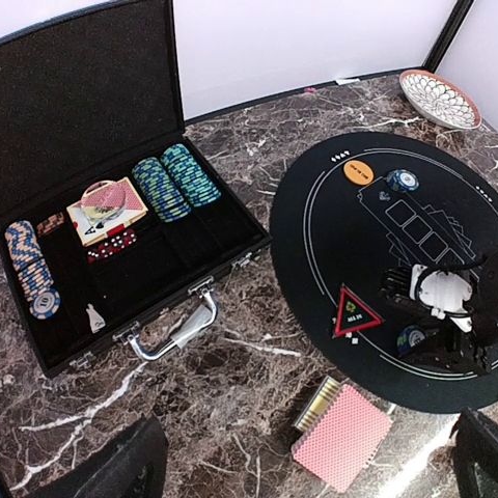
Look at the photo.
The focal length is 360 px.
wrist cam: the black case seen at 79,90 above or below the jaws' center line, how far
In cm, please. Format: JSON Positive means down.
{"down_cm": -12.2}
Side of the marble seen at 226,396 with respect to the end effector: left or right? Format: JSON
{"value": "left"}
The gripper needs to line up with the black case; what side-to-side move does that take, in cm? Format: JSON Use signs: + is right.
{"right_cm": -26.0}
Tell me whether the jaws would still fall short of the black case once pushed 20 cm along their axis. Format: JSON
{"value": true}
By how much should the gripper move forward to bring its tips level with the marble seen at 226,396, in cm? Format: JSON
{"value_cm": 18.7}
